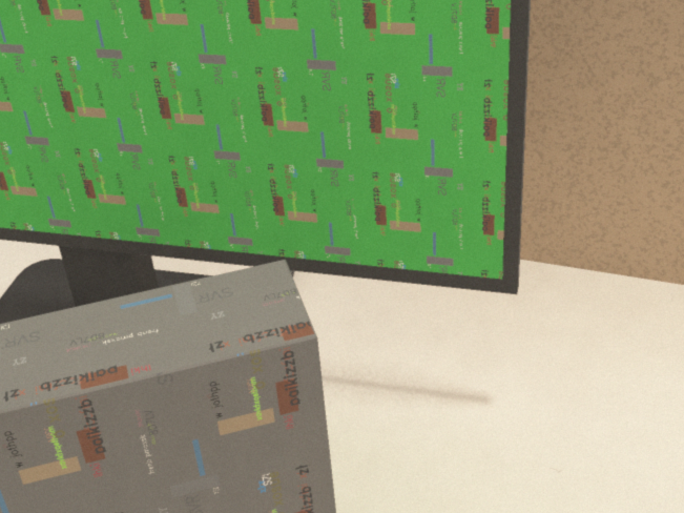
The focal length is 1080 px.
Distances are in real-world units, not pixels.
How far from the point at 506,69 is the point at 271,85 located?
0.427 feet

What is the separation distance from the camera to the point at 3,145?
673 mm

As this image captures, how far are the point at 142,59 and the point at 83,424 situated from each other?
245mm

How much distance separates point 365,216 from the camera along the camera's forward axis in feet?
2.088

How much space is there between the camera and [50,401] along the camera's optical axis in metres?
0.431

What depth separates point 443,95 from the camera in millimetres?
575

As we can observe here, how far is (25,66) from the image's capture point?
631 millimetres

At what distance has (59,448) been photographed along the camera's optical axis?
44.7cm

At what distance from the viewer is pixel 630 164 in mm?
745

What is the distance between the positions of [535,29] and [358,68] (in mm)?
182

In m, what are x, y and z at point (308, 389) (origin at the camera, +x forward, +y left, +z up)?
(0.467, 0.015, -0.058)

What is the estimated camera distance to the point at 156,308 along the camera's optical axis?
1.550ft

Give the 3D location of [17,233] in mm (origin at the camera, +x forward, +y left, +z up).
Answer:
(719, 219, 15)

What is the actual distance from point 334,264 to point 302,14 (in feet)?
0.546

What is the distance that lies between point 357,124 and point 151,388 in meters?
0.220

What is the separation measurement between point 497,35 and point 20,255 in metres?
0.485

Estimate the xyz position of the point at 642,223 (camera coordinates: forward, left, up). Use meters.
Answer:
(0.769, -0.212, 0.023)

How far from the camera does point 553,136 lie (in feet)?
2.466
